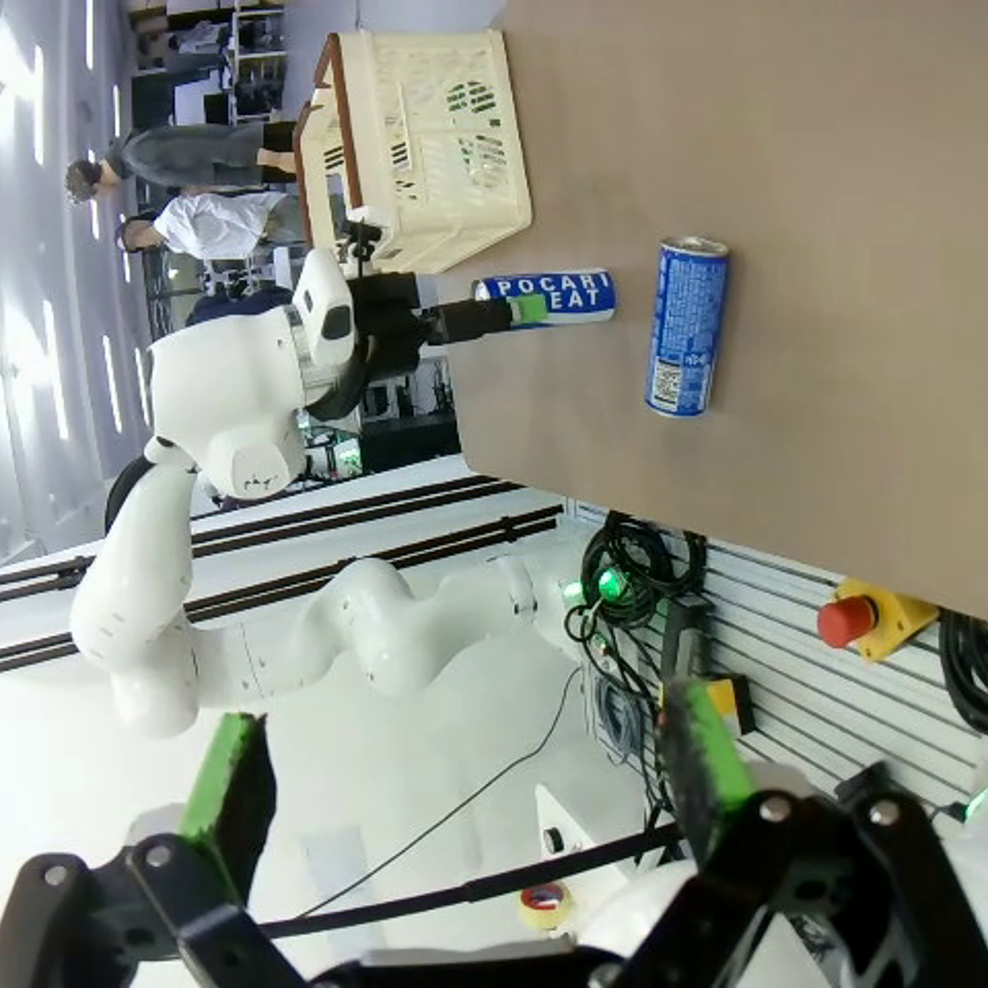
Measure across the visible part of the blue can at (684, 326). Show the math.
Actual span ≈ 5.0 cm
Endpoints: (652, 324), (718, 330)
Span in the image = sqrt((718 - 652)^2 + (330 - 324)^2) = 66 px
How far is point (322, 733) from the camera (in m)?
1.880
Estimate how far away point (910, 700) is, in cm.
57.3
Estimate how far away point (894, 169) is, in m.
0.352
